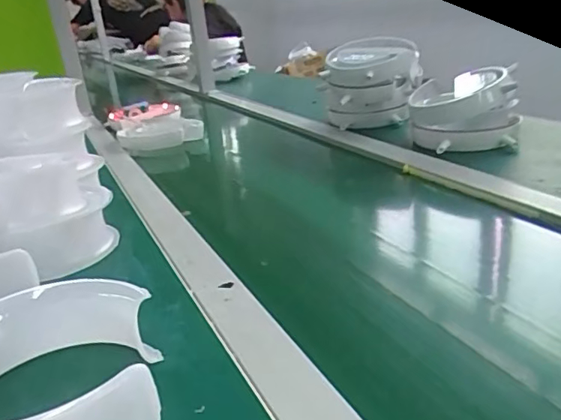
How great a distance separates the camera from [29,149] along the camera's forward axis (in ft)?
1.860

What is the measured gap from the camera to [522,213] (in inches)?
20.93

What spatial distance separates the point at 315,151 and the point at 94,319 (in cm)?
68.6

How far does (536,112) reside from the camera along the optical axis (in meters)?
0.772

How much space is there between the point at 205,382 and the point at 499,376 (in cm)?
17.9

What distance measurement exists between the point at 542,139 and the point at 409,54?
259 millimetres

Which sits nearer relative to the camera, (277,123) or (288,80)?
(277,123)

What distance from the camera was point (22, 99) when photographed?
2.005 ft

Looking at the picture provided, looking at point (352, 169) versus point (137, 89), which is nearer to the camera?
point (352, 169)

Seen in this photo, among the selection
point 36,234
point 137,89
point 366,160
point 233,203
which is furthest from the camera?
point 137,89

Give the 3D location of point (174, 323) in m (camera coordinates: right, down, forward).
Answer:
(-0.080, 0.086, 0.392)

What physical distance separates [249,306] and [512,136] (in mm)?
506

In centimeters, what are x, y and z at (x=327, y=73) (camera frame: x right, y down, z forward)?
(8.1, -23.7, 89.4)

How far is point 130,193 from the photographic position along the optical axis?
0.706m

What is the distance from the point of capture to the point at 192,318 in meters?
0.399

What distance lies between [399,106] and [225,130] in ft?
2.813

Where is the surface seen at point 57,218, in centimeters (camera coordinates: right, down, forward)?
(-20.1, 0.8, 46.7)

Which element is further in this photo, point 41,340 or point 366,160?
point 366,160

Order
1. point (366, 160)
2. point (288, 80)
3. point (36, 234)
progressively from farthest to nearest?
1. point (288, 80)
2. point (366, 160)
3. point (36, 234)

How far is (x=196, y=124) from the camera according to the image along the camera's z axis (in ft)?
3.230

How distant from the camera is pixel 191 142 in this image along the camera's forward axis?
0.986 m

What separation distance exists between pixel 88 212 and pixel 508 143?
0.552m

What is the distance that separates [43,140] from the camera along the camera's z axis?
581 millimetres
